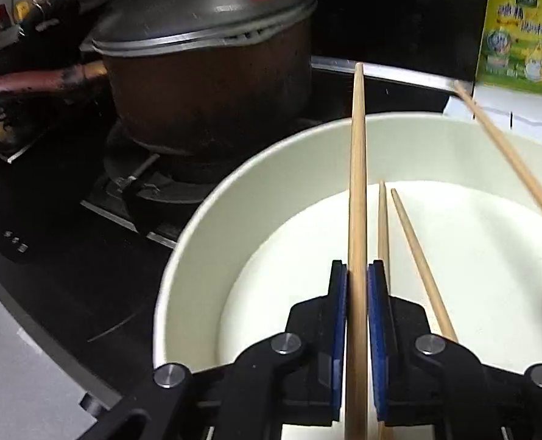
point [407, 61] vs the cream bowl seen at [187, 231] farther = point [407, 61]
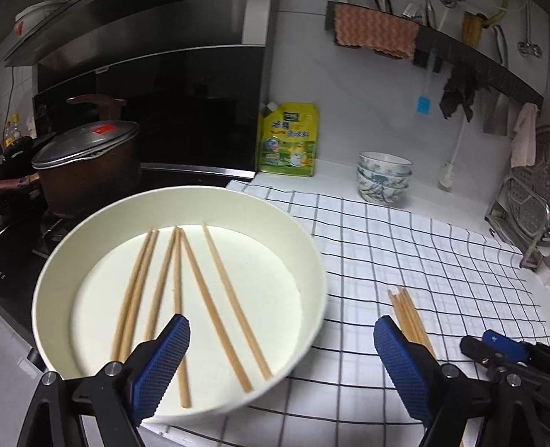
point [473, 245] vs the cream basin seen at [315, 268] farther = point [473, 245]
